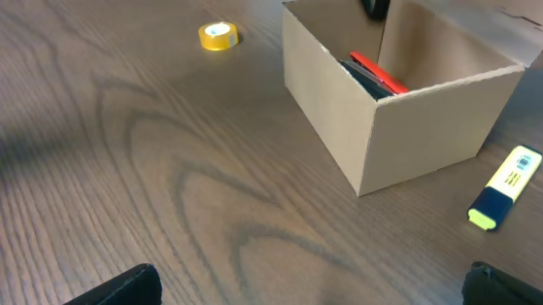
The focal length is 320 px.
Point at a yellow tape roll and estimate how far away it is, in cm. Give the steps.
Pixel: (217, 33)
Opposite edges: (200, 38), (237, 34)
Size in the image = √((237 - 200)² + (38 - 34)²) = 37 px
Real size ≈ 5.3 cm
Depth = focal length · real size / size in the image = 320 · 5.3 / 37 = 45.8 cm
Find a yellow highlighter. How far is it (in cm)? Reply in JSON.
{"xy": [491, 207], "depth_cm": 25.4}
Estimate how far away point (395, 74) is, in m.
0.376
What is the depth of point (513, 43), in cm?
26.2
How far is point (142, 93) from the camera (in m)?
0.383
